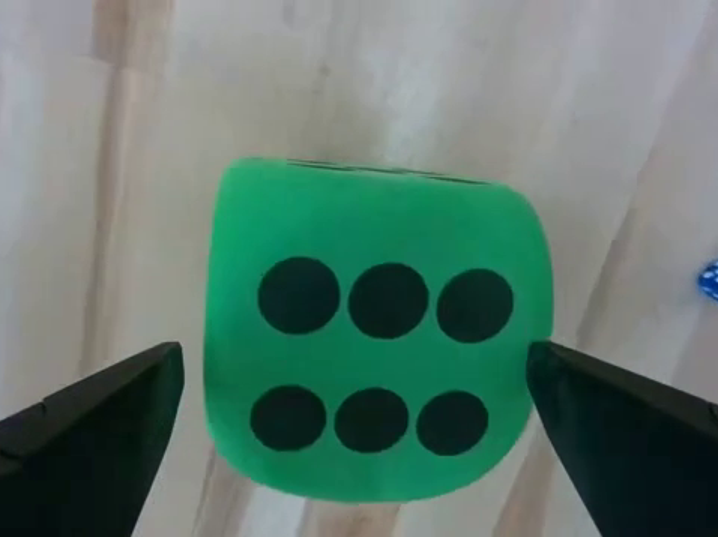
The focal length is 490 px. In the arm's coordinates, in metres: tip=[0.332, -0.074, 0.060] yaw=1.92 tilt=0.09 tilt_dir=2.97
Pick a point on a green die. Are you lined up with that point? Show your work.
Green die: pixel (379, 282)
Going straight down, the gripper lands at: (360, 358)
Offset right in the image ≈ 0.003 m
Offset up in the image ≈ 0.019 m
Image right, in the arm's axes = (cos(yaw), sin(yaw)) = (cos(1.92), sin(1.92)) = (-0.342, 0.940)
Image up, in the arm's axes = (-sin(yaw), cos(yaw)) = (-0.940, -0.342)
Move = offset right · image right + offset up · image up = 0.003 · (-0.342, 0.940) + 0.019 · (-0.940, -0.342) = (-0.019, -0.004) m
Goal = tip + move = (0.332, -0.074) + (-0.019, -0.004) = (0.313, -0.078) m
Length of the move = √((-0.019)² + (-0.004)²) = 0.019 m
Lined up (within 0.02 m)? 0.019 < 0.02, so yes
